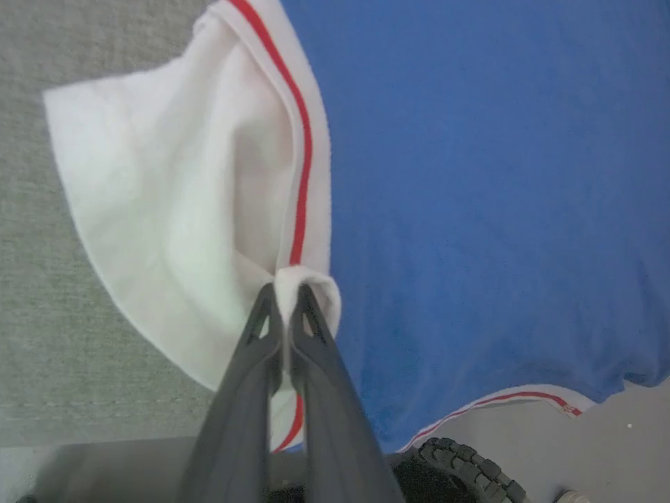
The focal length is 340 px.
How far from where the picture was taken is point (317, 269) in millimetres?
115

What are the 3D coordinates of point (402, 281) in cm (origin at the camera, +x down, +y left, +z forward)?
(1.2, -2.7, 14.1)

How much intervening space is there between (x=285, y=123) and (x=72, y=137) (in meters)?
0.056

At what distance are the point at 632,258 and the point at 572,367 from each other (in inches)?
3.35

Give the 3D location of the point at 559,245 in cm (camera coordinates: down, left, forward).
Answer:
(-0.3, -11.8, 19.1)

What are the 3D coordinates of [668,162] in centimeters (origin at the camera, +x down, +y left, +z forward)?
(-6.2, -23.3, 25.2)

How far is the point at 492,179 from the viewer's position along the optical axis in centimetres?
16.1

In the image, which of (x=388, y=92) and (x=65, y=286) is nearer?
(x=65, y=286)

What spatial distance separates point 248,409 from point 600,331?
23.2 centimetres

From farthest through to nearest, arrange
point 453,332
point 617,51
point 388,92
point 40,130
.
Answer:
point 617,51 → point 453,332 → point 388,92 → point 40,130

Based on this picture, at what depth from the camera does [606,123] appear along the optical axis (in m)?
0.206

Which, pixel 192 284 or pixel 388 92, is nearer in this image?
pixel 192 284

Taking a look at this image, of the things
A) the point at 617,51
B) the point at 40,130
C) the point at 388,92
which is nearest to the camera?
the point at 40,130

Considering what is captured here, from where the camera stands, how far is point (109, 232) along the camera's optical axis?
0.285 feet

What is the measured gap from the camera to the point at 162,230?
0.297 feet

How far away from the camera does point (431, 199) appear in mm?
145

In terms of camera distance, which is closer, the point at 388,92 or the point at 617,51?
the point at 388,92

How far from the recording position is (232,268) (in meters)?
0.093

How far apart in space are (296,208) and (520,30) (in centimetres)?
14.6

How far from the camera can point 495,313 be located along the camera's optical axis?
16.8 cm

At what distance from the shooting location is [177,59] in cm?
9.5

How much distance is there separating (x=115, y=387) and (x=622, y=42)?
0.318 meters

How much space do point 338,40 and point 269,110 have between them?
0.046 metres
